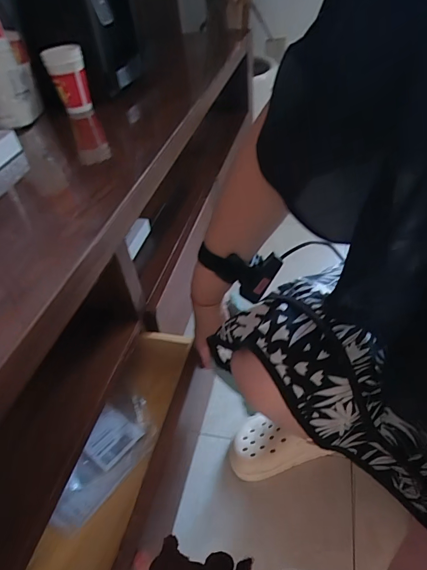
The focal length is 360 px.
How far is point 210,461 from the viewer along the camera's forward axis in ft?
2.157

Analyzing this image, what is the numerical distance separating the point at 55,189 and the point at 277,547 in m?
0.889

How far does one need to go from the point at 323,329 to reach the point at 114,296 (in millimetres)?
413

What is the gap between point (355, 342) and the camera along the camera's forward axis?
0.979 ft

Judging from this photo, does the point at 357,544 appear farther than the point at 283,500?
No

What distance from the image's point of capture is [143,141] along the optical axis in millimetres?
985

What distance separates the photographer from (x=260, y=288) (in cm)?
47.6

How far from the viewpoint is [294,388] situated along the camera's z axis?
28.9 cm

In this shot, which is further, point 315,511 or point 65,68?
point 65,68

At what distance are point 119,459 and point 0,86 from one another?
728 millimetres

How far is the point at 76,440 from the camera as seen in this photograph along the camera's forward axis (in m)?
0.456

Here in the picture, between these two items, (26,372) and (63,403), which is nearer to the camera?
(26,372)

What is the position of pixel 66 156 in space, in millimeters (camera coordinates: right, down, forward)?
(-343, -287, 893)

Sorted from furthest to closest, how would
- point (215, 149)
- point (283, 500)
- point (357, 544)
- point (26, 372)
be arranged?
1. point (215, 149)
2. point (283, 500)
3. point (357, 544)
4. point (26, 372)

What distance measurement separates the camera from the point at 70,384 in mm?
505

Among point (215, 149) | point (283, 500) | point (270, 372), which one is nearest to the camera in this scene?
point (270, 372)

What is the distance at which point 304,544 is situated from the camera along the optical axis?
547 mm

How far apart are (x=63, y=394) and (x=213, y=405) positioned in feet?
1.092

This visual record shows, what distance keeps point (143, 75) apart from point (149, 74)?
0.062 ft

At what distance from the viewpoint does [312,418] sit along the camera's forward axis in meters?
0.317

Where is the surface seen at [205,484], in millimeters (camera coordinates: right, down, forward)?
(-14, 388, 628)

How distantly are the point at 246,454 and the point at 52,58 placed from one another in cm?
86.2

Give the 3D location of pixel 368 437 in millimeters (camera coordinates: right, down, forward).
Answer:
(168, 167, 361)
